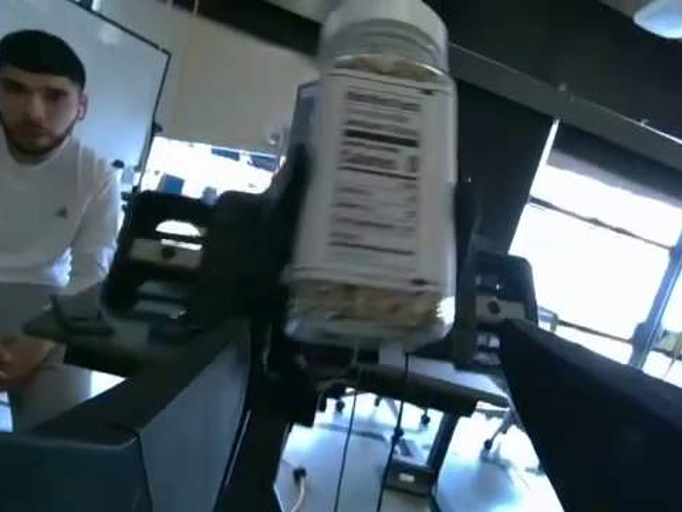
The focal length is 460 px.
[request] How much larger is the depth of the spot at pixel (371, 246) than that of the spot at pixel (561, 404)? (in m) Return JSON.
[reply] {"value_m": 0.036}
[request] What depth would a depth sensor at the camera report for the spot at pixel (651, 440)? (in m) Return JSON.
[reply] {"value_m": 0.062}
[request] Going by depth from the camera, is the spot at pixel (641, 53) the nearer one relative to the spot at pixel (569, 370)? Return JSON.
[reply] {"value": false}
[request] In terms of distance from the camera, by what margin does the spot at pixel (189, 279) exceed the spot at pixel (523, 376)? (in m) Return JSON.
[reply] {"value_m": 0.083}
